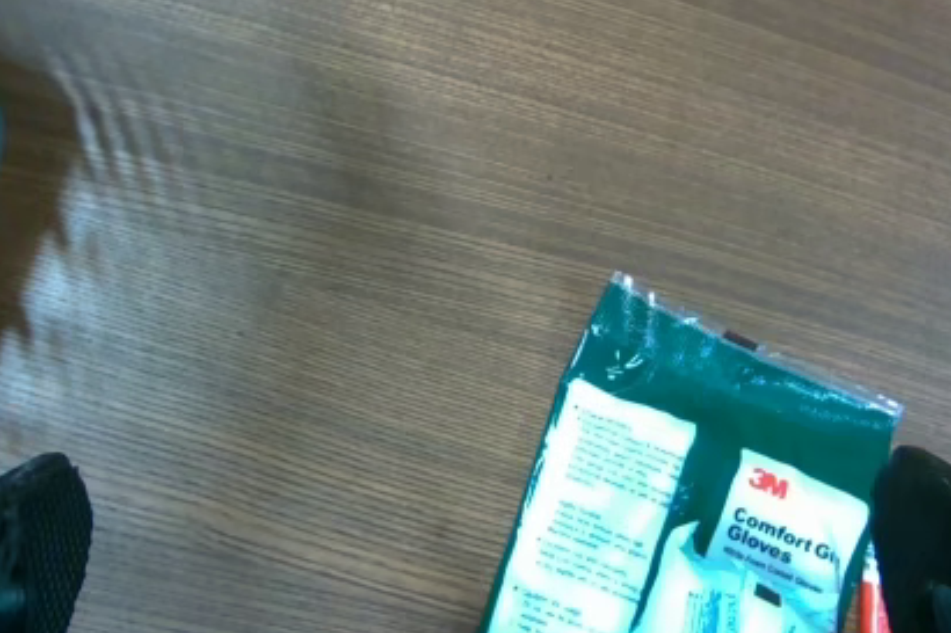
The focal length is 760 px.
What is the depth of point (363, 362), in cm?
29.3
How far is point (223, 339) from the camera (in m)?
0.287
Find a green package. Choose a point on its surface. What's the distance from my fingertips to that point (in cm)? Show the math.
Where the fingertips would meet: at (474, 496), depth: about 9.5 cm
Green package: at (690, 532), depth: about 28.1 cm
Ahead = object depth - fingertip depth = 28.1 - 9.5 = 18.6 cm
Right of the fingertips: about 7.9 cm
Down from the fingertips: about 8.0 cm
Straight-line distance = sqrt(ahead^2 + right^2 + down^2) = sqrt(18.6^2 + 7.9^2 + 8.0^2) = 21.7 cm
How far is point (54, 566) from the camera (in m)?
0.086
